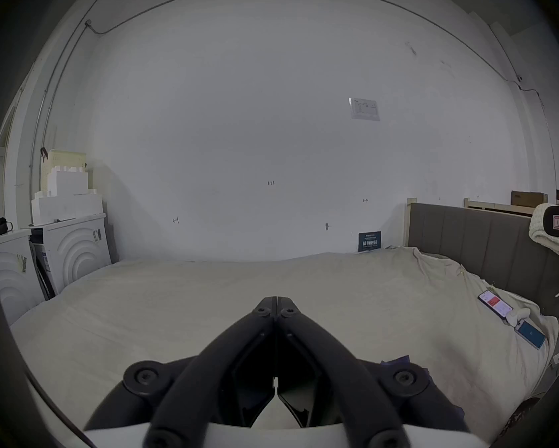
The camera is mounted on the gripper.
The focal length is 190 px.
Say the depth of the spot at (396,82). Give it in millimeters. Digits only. 1021
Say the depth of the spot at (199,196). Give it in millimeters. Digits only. 1111
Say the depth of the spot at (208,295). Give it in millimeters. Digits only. 687
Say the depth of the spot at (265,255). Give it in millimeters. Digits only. 1178
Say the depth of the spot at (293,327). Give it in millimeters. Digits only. 80
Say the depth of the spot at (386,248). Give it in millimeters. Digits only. 1139
